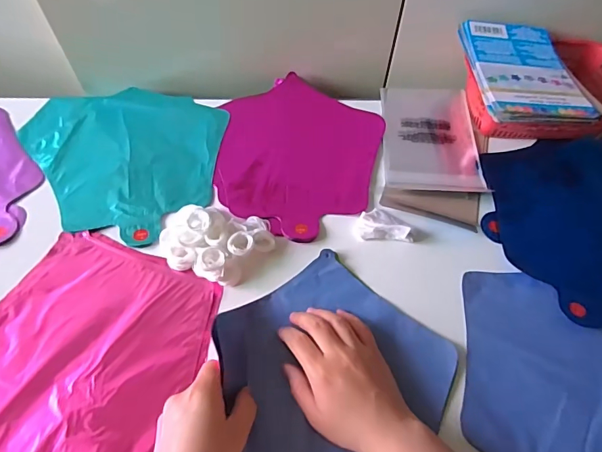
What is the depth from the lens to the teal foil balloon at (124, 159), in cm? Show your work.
Opposite edges: (18, 134), (224, 134)
Real size across the line of sight ≈ 25.8 cm
Apparent size = 224 − 18 = 206 px
Focal length ≈ 430 px
Depth = focal length × real size ÷ apparent size = 430 × 25.8 ÷ 206 = 53.9 cm
